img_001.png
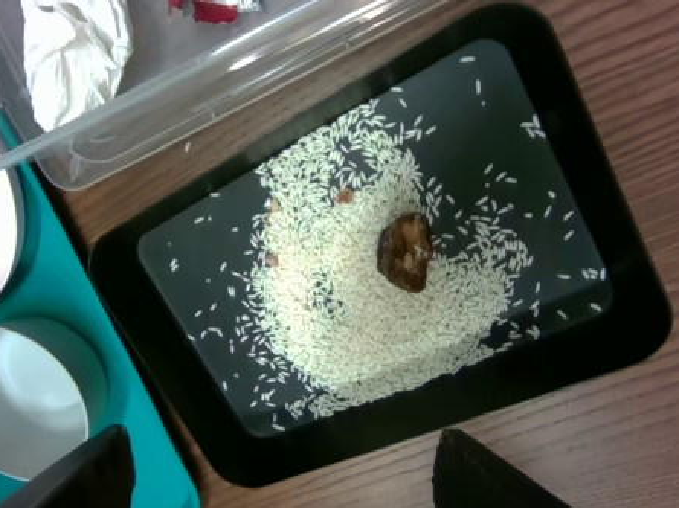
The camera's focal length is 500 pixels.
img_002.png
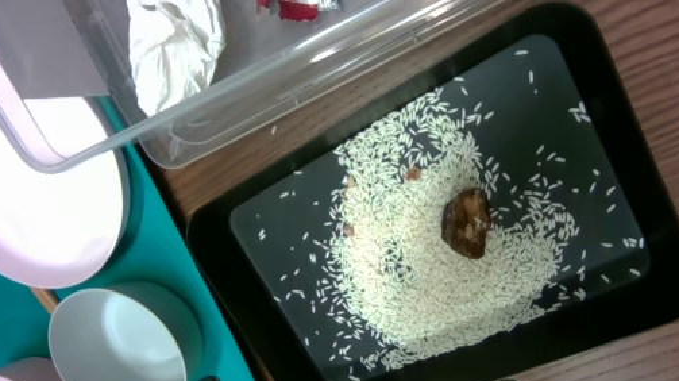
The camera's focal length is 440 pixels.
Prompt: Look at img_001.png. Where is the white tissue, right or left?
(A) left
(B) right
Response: (A)

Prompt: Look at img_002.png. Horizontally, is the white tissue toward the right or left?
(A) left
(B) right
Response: (A)

